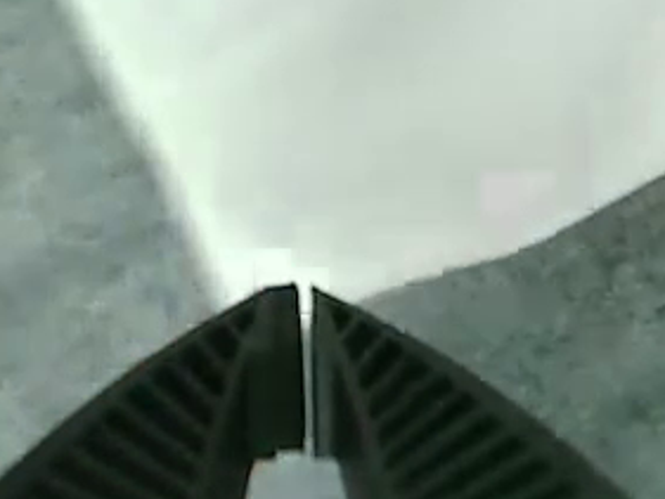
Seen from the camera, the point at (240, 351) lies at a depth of 121 millimeters.
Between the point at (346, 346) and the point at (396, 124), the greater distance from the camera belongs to the point at (396, 124).
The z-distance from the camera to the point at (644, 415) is 198 millimeters.
